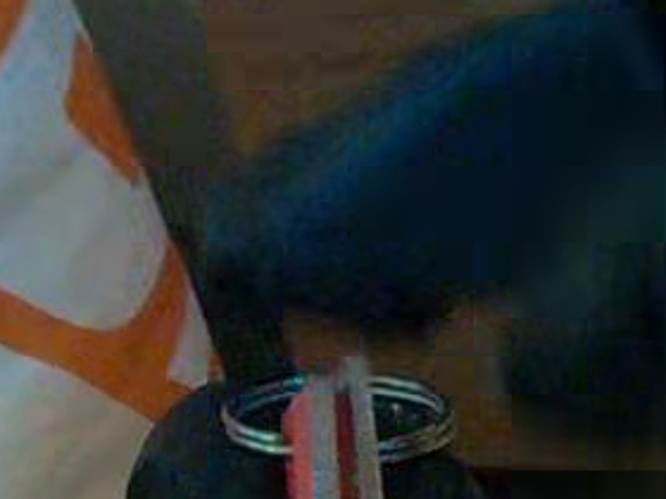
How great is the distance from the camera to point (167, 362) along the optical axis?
0.42m

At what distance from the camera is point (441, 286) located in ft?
0.35

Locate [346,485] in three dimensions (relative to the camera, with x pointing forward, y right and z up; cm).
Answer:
(6.6, 0.1, -1.7)

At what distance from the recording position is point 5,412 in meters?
0.32

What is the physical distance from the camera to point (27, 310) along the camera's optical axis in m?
0.33

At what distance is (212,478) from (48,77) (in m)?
0.31

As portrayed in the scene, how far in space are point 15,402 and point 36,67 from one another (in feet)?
0.40

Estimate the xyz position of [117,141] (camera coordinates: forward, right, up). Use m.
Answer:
(0.404, -0.091, 0.045)

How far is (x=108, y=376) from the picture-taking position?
37.2 cm

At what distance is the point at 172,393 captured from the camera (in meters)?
0.42

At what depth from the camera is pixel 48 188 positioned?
34.8cm

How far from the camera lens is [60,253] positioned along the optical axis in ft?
1.16

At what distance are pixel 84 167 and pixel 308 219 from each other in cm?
28.5

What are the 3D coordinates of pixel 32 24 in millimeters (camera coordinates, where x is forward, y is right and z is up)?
(348, -110, 81)

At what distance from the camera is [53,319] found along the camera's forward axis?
345 millimetres
